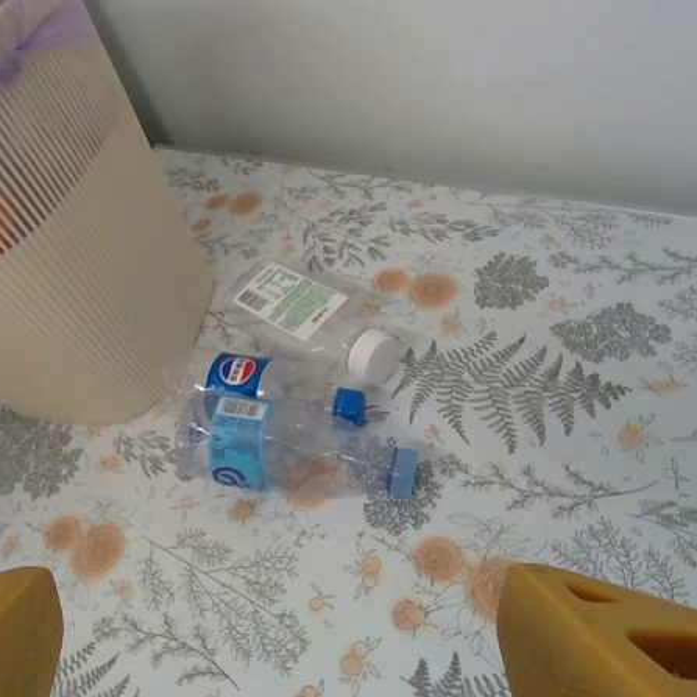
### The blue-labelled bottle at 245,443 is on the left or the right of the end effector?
Left.

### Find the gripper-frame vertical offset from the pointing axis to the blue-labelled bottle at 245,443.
5.7 in down.

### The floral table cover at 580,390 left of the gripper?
Nope.

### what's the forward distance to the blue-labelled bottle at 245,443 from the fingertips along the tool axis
10.6 in.

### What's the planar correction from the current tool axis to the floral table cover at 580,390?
8.2 in right and 4.9 in down.

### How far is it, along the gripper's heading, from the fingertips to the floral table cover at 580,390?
11.8 in.

